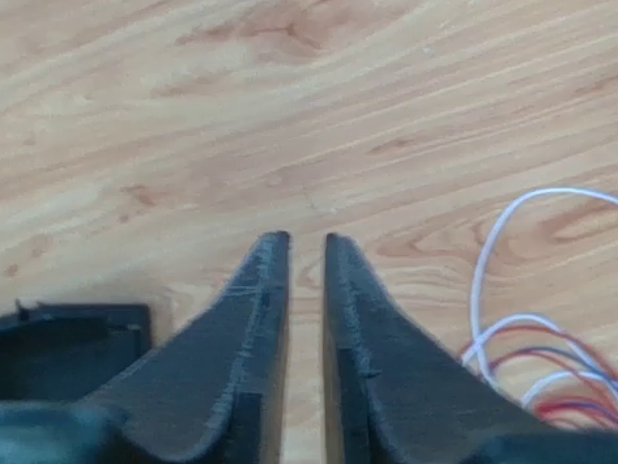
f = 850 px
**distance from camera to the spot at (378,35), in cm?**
57.2

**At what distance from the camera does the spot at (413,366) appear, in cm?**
8.9

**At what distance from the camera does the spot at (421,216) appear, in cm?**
53.5

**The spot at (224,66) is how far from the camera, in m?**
0.607

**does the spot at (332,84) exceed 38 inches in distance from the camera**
no

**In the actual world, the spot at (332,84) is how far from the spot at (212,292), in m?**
0.162

